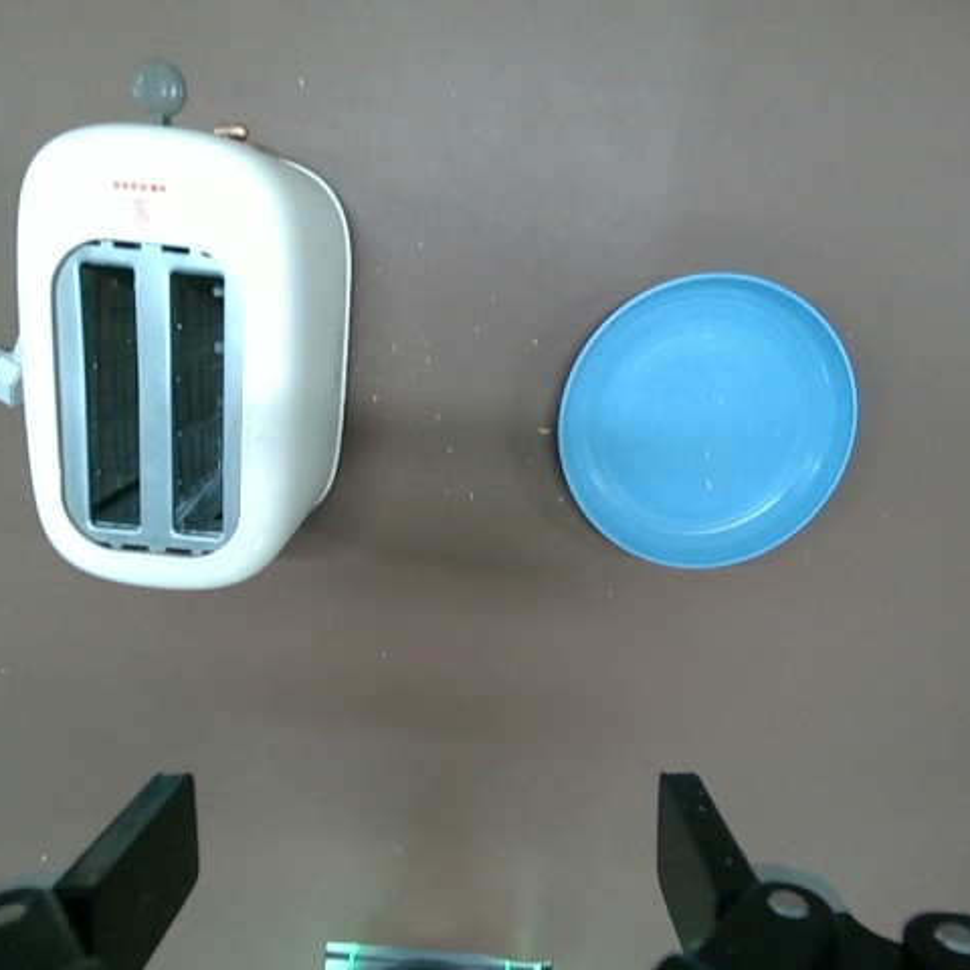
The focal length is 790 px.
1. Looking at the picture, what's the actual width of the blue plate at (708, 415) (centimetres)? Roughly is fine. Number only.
20
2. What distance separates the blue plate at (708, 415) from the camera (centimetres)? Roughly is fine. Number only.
53
